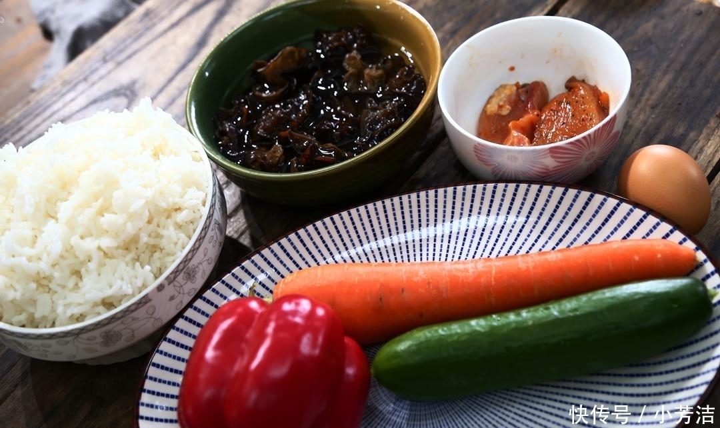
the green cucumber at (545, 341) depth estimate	0.436 m
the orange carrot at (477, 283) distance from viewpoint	0.478 m
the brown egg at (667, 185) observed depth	0.485 m
